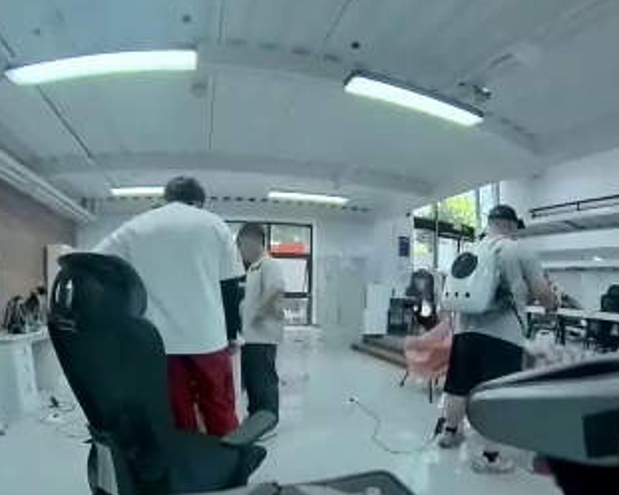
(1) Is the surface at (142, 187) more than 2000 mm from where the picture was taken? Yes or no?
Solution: yes
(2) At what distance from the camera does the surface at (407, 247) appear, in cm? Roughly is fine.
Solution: 643 cm
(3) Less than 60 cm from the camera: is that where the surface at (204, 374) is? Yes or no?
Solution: no
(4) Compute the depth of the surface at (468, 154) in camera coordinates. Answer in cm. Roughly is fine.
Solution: 380 cm
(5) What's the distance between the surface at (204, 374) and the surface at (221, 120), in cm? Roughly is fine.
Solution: 287 cm
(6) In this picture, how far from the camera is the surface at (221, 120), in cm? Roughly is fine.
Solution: 324 cm
